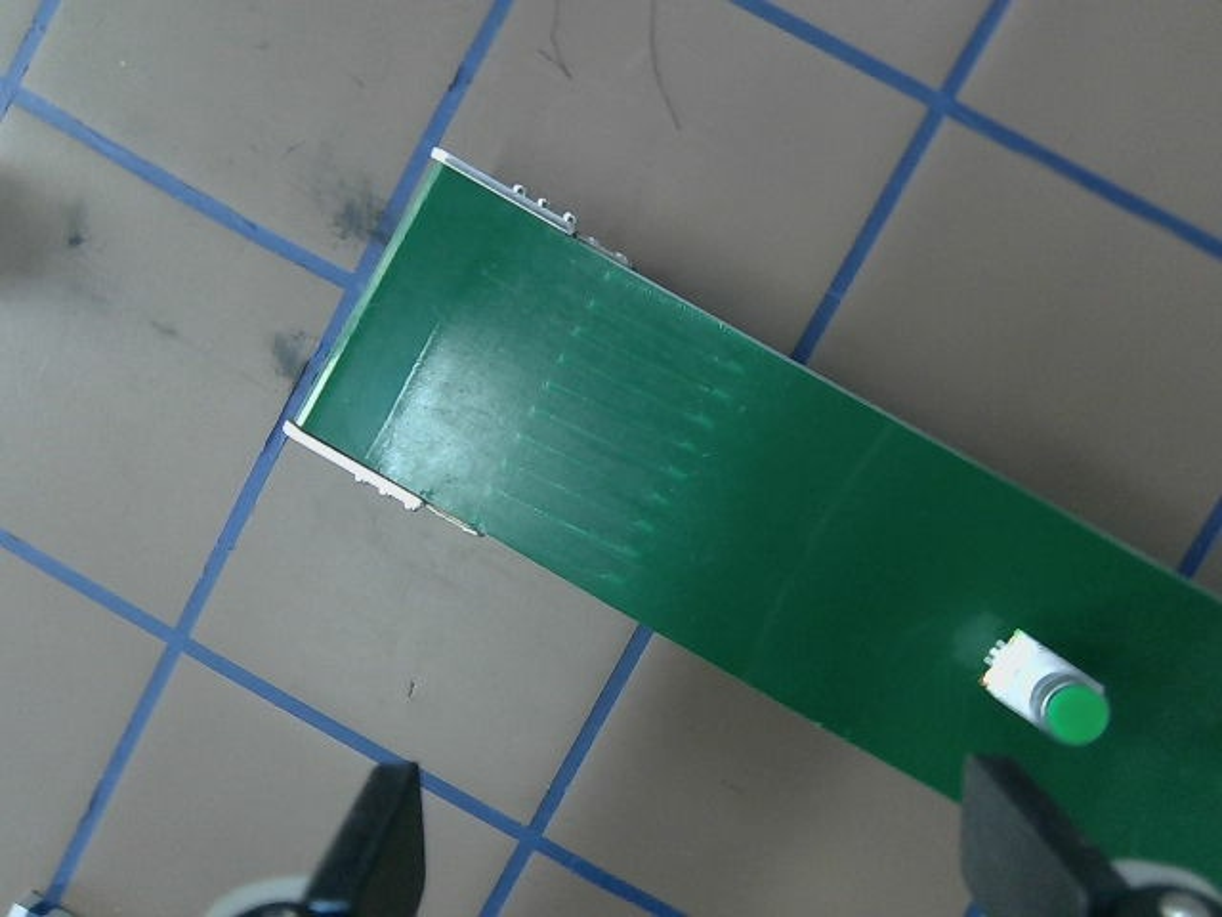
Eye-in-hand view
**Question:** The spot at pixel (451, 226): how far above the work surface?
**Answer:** It's 7 centimetres up.

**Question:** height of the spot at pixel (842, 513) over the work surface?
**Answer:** It's 7 centimetres up.

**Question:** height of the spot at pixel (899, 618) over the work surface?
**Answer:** It's 7 centimetres up.

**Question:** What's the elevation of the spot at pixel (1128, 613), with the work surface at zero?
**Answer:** Its height is 7 centimetres.

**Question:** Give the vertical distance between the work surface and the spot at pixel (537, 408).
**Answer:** It's 7 centimetres up.

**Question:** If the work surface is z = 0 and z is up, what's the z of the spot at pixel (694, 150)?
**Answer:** Its height is 0 centimetres.

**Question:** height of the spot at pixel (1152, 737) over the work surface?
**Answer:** It's 7 centimetres up.

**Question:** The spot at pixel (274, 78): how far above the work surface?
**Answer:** Its height is 0 centimetres.

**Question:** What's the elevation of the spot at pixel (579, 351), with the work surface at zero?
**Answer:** It's 7 centimetres up.

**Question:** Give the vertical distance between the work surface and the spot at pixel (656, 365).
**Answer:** Its height is 7 centimetres.

